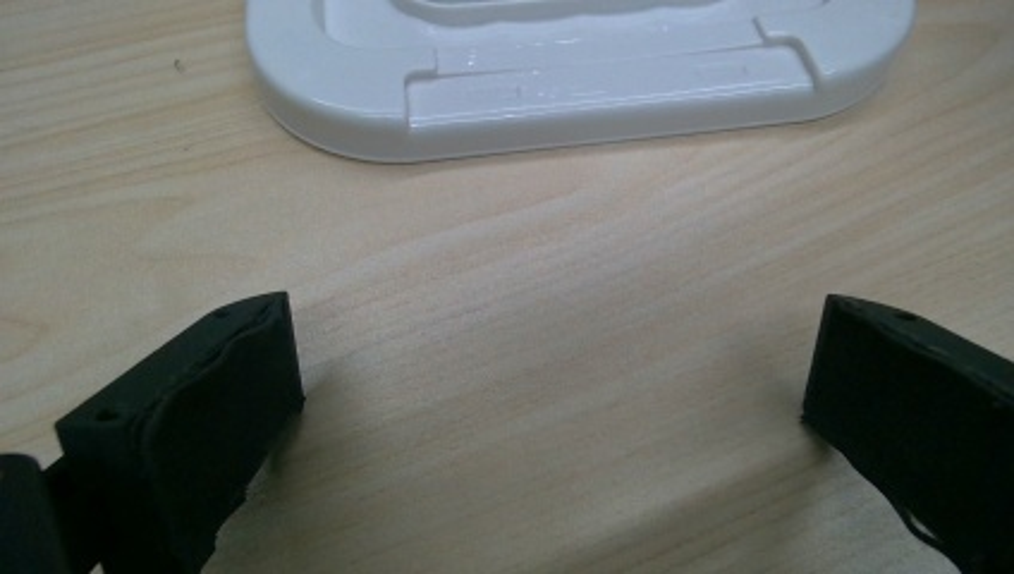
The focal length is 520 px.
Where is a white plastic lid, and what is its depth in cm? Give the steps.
Location: (407, 80)
Endpoints: (261, 81), (878, 81)
Apparent size = 878 - 261 = 617 px
Real size ≈ 14.5 cm
Distance = focal length · real size / apparent size = 520 · 14.5 / 617 = 12.2 cm
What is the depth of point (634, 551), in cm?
8.6
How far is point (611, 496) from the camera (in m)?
0.090
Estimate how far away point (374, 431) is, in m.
0.094
